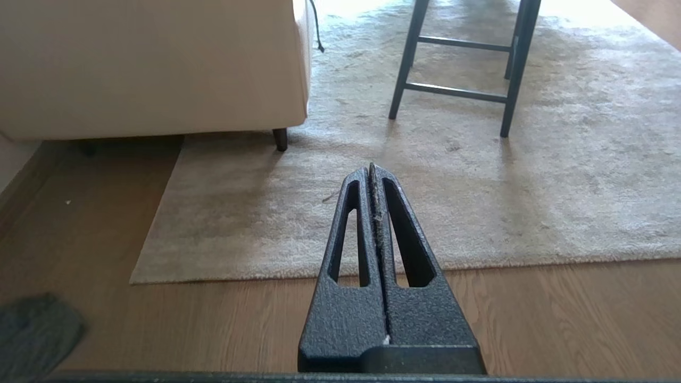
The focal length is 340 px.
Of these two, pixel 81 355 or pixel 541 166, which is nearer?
pixel 81 355

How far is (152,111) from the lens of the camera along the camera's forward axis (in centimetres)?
90.4

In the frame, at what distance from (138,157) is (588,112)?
1.548 meters

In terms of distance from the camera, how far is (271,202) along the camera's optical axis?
3.190 ft

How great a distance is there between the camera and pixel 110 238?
0.919 m

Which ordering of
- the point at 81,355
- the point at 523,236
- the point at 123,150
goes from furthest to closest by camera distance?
the point at 123,150, the point at 523,236, the point at 81,355

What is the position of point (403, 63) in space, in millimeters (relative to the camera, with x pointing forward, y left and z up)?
(1054, -194, 410)

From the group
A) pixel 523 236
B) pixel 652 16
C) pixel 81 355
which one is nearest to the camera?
pixel 81 355

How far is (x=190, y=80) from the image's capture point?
837 millimetres

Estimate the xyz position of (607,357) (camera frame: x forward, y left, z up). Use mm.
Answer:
(694, -545, -330)

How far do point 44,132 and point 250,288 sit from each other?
2.411ft

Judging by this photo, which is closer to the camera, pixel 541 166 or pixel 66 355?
pixel 66 355

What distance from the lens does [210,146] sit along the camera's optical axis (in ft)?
3.720

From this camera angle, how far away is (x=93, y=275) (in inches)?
33.55

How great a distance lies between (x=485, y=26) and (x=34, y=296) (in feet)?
6.387

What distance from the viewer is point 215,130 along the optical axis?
0.948 metres

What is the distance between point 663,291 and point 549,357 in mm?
343

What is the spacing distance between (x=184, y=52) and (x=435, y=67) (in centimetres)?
99.6

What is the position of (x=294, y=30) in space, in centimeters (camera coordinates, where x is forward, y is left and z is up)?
(77.3, 10.6, 37.6)

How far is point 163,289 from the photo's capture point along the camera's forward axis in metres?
0.821

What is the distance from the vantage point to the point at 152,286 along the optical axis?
2.708 ft

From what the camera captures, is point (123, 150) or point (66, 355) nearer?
point (66, 355)

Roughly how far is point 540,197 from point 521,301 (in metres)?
0.336
